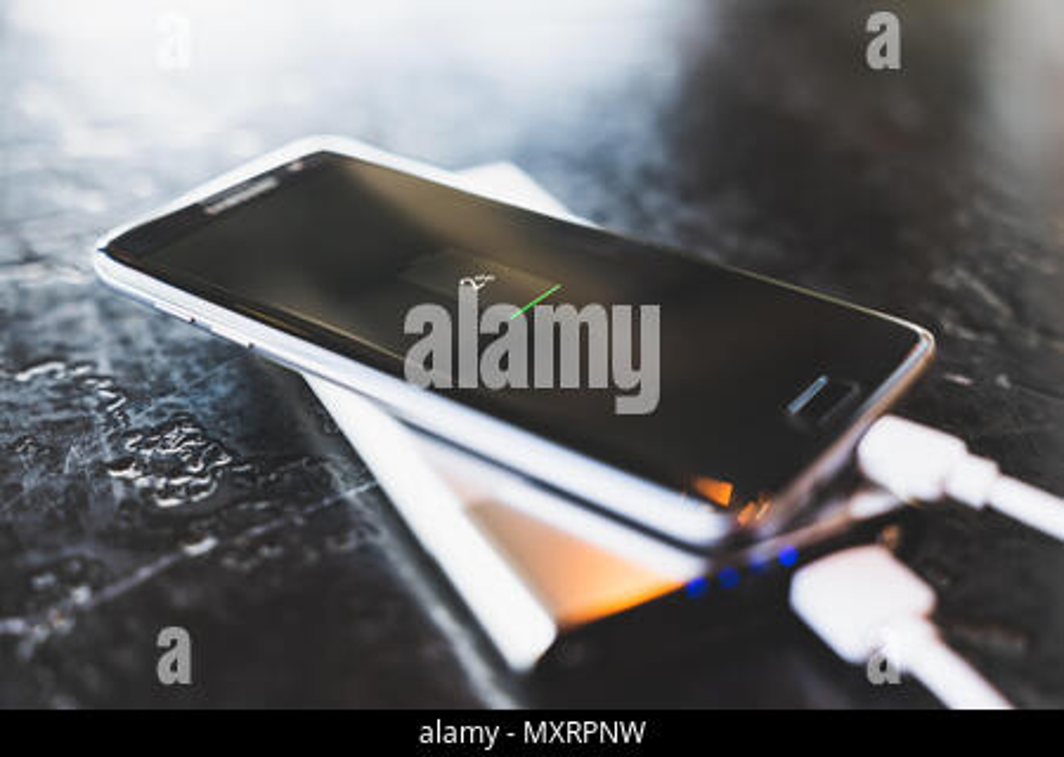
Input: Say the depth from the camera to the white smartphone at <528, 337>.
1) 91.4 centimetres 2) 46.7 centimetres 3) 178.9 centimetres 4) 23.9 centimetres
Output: 4
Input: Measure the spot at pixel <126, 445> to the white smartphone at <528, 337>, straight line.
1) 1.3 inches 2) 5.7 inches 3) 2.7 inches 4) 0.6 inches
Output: 3
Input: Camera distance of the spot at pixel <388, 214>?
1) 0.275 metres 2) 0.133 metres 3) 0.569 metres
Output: 1
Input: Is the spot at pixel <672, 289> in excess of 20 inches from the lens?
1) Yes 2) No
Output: 2
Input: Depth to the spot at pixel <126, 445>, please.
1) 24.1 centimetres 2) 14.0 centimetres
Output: 1
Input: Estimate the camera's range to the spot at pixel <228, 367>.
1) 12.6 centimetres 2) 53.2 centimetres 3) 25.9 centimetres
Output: 3
